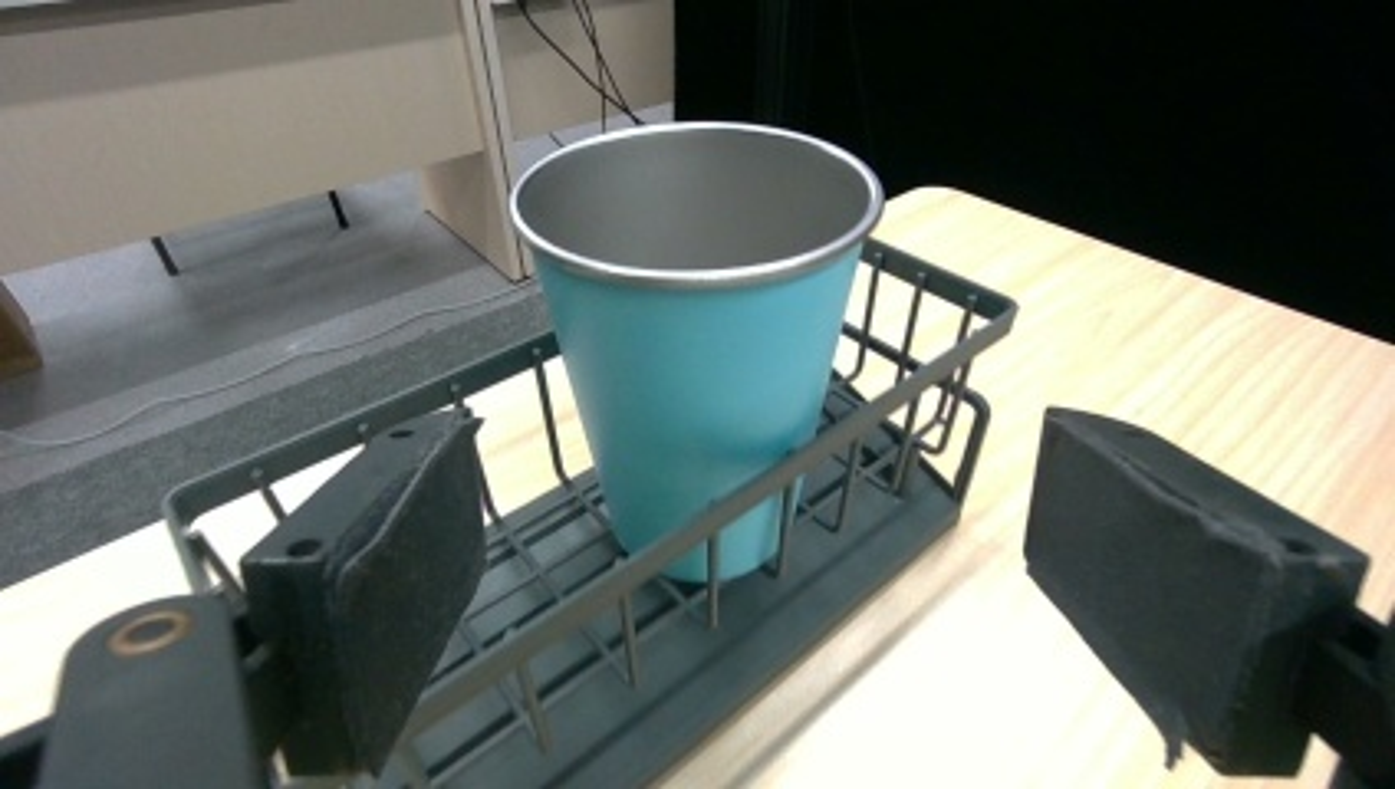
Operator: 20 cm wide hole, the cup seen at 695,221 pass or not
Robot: yep
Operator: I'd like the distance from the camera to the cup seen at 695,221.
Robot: The depth is 21.1 cm.
